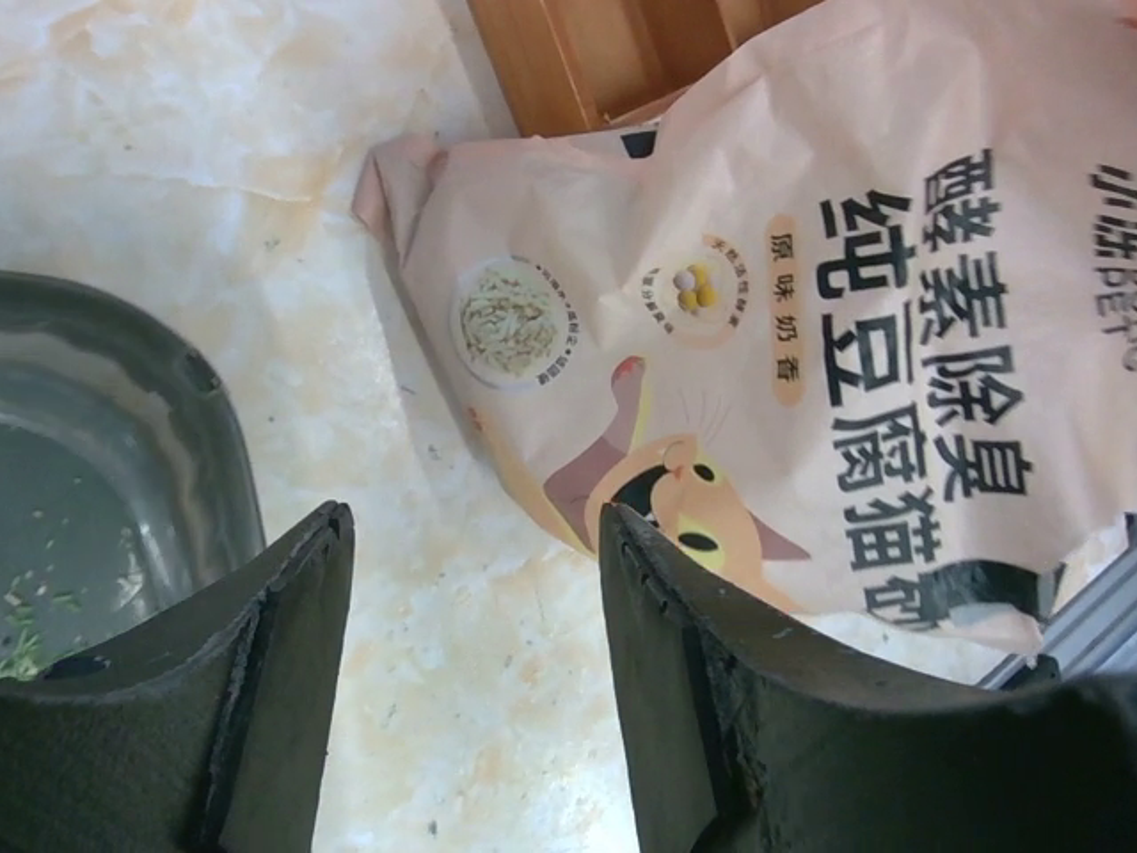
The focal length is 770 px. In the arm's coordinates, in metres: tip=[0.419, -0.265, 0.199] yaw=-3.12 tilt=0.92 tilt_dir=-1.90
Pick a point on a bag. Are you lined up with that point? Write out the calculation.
Bag: at (814, 315)
Where the gripper would land if it went straight down: (293, 463)
Error right in the image ≈ 0.120 m
Error up in the image ≈ 0.050 m
Image right, in the arm's axes = (cos(yaw), sin(yaw)) = (cos(-3.12), sin(-3.12)) = (-1.000, -0.022)
Image up, in the arm's axes = (-sin(yaw), cos(yaw)) = (0.022, -1.000)
Move = error right · image right + error up · image up = 0.120 · (-1.000, -0.022) + 0.050 · (0.022, -1.000) = (-0.119, -0.053) m
Target = tip + move = (0.419, -0.265) + (-0.119, -0.053) = (0.300, -0.318) m
Distance to move = √((-0.119)² + (-0.053)²) = 0.130 m
Lined up (within 0.02 m)? 0.130 ≥ 0.02, so no
